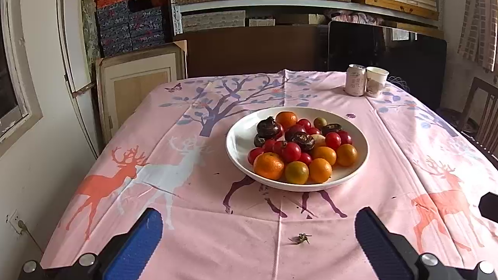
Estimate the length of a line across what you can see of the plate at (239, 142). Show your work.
Real span: about 24.9 cm
Edges: (226, 145), (368, 153)
Span in pixels = sqrt((368 - 226)^2 + (153 - 145)^2) = 142 px
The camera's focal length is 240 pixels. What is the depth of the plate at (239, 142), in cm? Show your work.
Depth = focal length * real span / span in pixels = 240 * 24.9 / 142 = 42.1 cm
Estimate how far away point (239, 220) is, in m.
0.310
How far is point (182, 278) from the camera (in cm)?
22.9
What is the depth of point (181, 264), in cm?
24.6
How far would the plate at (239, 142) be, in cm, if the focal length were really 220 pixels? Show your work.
Depth = focal length * real span / span in pixels = 220 * 24.9 / 142 = 38.6 cm
